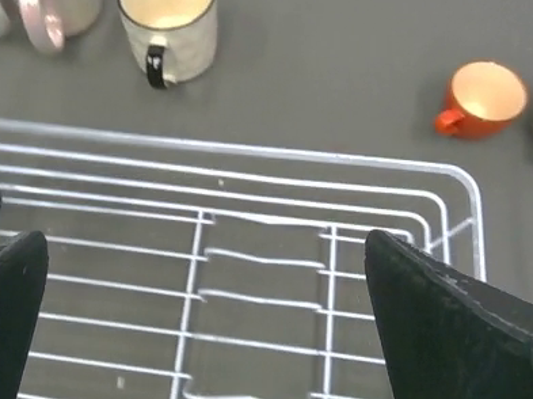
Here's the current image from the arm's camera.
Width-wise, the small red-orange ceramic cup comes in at 5.9cm.
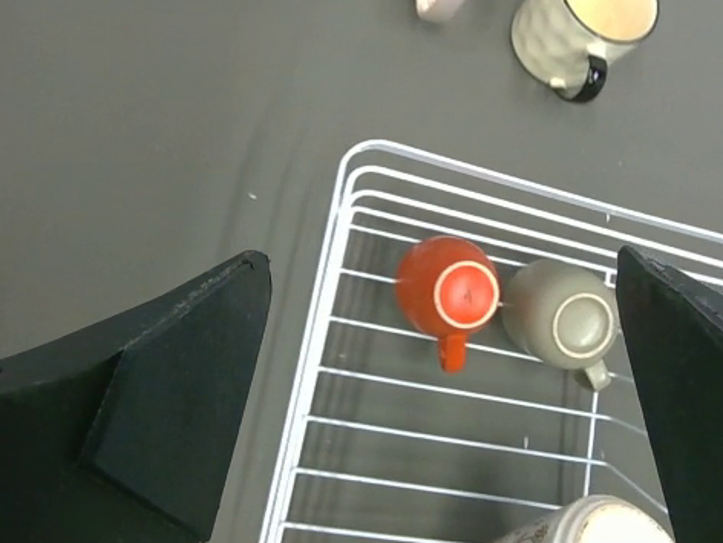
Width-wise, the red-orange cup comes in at 5.9cm.
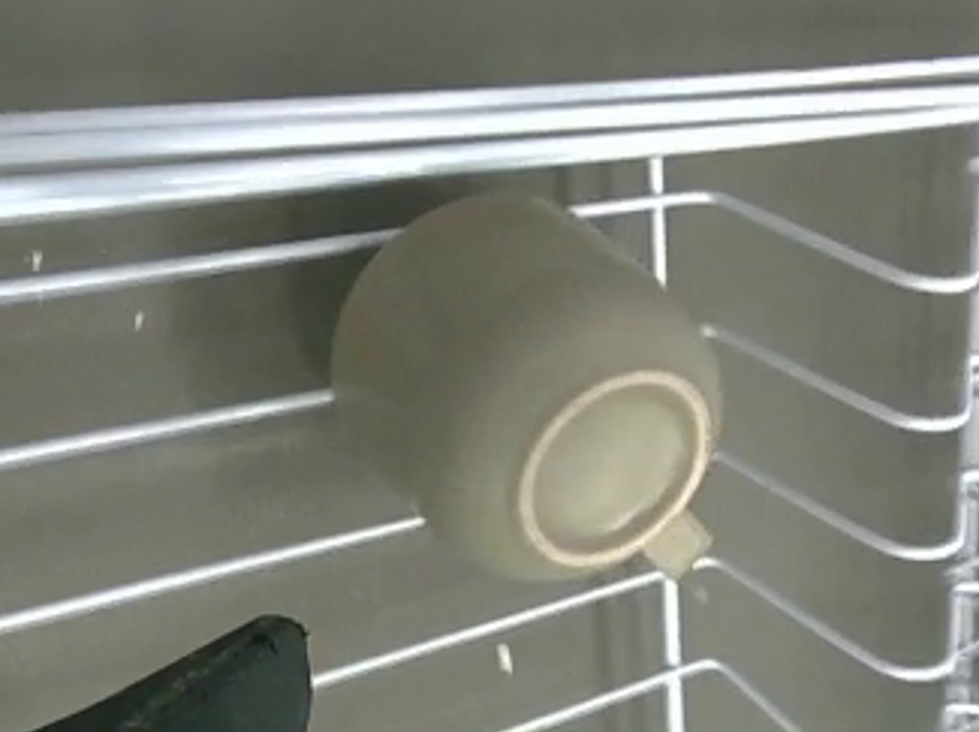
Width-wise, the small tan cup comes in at 5.7cm.
